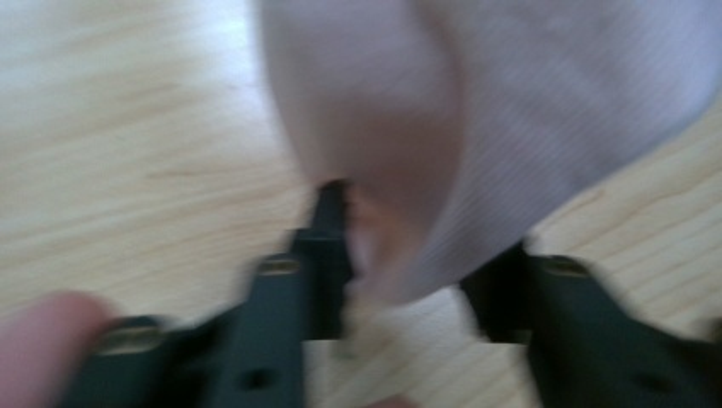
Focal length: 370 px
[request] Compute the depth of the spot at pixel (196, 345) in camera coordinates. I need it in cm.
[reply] Approx. 6.6 cm
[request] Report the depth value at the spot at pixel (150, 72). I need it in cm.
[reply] Approx. 19.1 cm
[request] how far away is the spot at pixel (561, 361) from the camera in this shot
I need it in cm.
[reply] Approx. 6.0 cm
